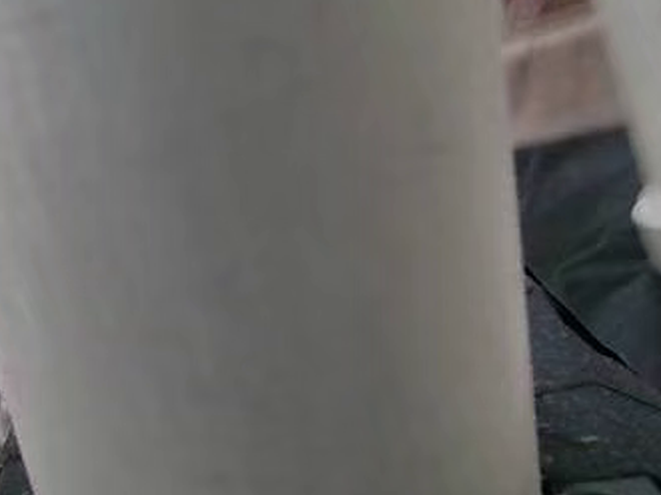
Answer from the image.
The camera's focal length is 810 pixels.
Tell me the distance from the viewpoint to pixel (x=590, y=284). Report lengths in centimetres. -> 49.4 centimetres
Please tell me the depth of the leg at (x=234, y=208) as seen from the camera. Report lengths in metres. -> 0.051 metres
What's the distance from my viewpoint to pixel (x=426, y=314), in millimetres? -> 57 millimetres
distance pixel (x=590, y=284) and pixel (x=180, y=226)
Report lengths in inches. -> 18.5 inches
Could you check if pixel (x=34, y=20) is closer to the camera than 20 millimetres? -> no
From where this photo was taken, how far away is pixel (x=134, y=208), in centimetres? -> 5.1 centimetres
